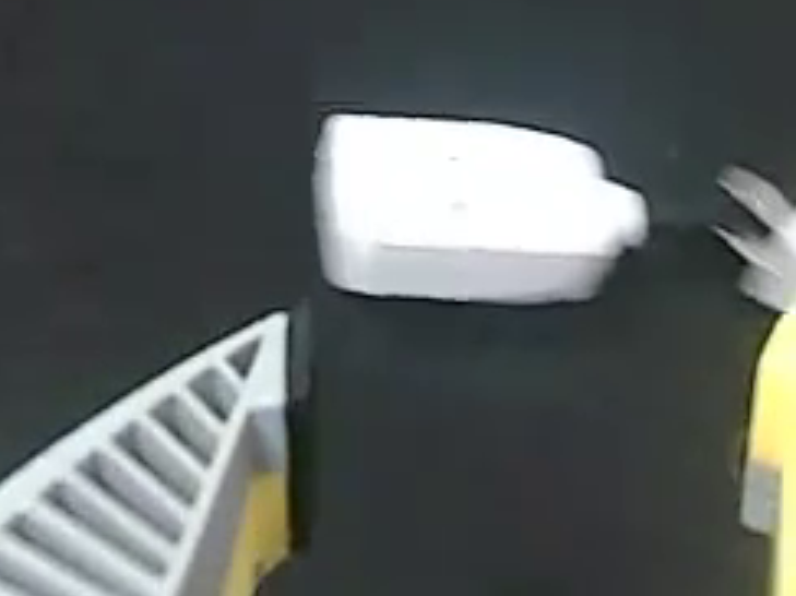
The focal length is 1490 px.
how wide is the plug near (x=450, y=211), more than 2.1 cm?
yes
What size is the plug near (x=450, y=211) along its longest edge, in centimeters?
6.3
